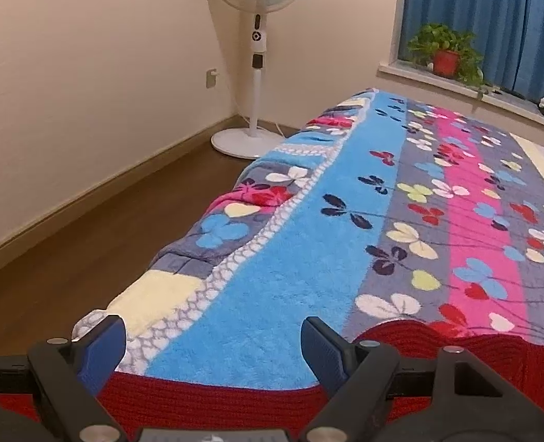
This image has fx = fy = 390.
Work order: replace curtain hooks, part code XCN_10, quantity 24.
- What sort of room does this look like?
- A bedroom
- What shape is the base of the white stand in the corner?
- The base is round and flat, like a disc.
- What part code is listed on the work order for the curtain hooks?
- XCN_10
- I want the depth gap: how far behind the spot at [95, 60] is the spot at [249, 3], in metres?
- Estimated 0.425m.
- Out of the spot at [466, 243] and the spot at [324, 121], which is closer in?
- That's the spot at [466, 243].
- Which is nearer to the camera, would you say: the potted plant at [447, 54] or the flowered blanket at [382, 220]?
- It's the flowered blanket.
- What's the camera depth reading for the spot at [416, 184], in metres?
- I'd say 0.638m.
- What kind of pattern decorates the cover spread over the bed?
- Colorful flowers and stripes
